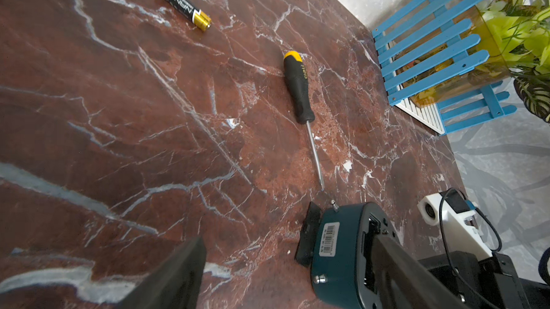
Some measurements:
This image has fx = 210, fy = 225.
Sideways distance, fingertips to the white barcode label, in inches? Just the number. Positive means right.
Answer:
+1.7
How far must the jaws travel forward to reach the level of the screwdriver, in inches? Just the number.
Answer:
7.2
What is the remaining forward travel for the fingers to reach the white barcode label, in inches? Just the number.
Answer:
3.1
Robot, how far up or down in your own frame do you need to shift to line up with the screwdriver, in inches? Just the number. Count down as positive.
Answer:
-1.3
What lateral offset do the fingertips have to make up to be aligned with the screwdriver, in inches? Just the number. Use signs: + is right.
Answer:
+0.4
